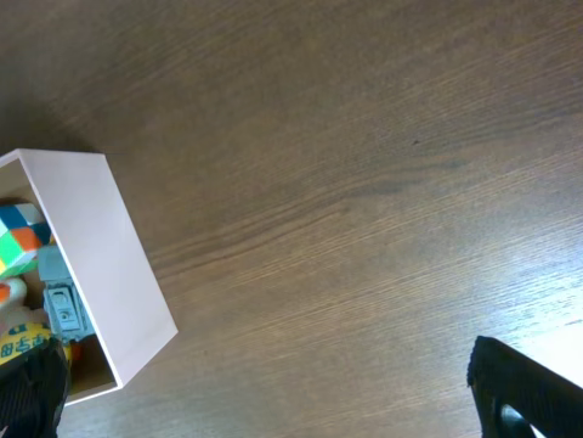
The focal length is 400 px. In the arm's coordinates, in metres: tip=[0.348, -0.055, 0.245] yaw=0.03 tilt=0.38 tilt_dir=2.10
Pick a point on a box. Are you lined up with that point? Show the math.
Box: pixel (123, 263)
Where the gripper would land: (315, 229)
Gap right in the image ≈ -0.160 m
Gap up in the image ≈ -0.027 m
Image right, in the arm's axes = (cos(yaw), sin(yaw)) = (cos(0.03), sin(0.03)) = (1.000, 0.030)
Image up, in the arm's axes = (-sin(yaw), cos(yaw)) = (-0.030, 1.000)
Move = gap right × image right + gap up × image up = -0.160 × (1.000, 0.030) + (-0.027) × (-0.030, 1.000) = (-0.159, -0.032) m
Goal = tip + move = (0.348, -0.055) + (-0.159, -0.032) = (0.189, -0.087) m
Length of the move = √((-0.159)² + (-0.032)²) = 0.162 m
Lined up (within 0.02 m)? 0.162 ≥ 0.02, so no
